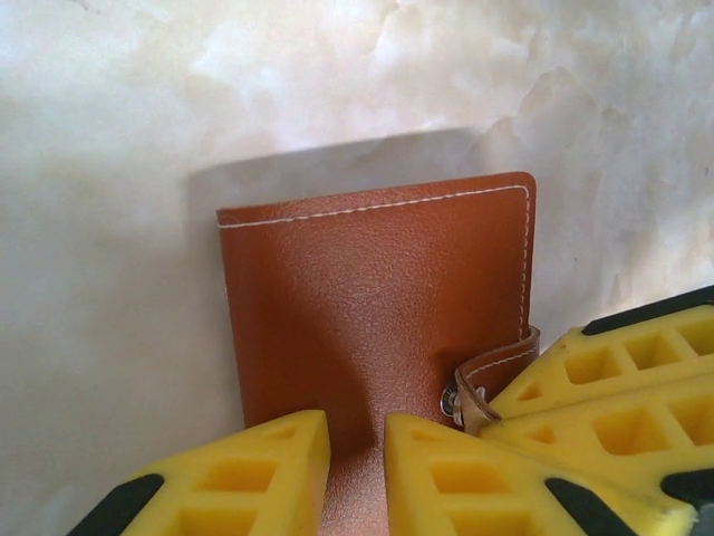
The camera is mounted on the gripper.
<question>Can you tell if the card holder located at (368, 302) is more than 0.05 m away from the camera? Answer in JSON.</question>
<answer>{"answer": true}</answer>
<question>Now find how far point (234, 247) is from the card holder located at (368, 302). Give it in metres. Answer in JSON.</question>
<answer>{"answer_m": 0.030}</answer>
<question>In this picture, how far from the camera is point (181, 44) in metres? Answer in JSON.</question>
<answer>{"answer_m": 0.079}</answer>
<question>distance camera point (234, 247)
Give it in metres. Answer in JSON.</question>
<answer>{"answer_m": 0.079}</answer>
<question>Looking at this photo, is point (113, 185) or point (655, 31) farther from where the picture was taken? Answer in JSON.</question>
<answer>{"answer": "point (655, 31)"}</answer>
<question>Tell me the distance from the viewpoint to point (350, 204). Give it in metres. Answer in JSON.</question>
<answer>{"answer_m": 0.086}</answer>
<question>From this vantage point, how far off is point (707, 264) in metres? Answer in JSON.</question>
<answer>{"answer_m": 0.226}</answer>
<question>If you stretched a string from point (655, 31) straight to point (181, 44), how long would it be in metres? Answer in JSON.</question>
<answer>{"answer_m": 0.185}</answer>
